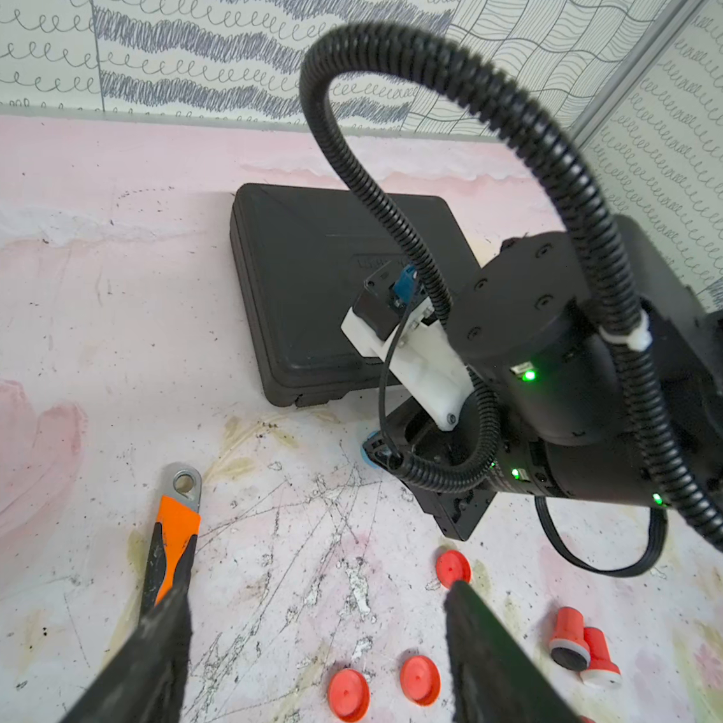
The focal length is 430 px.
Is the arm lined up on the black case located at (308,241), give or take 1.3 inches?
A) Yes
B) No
A) Yes

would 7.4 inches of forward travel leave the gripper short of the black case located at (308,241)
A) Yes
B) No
A) Yes

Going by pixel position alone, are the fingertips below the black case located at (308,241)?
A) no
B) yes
B) yes

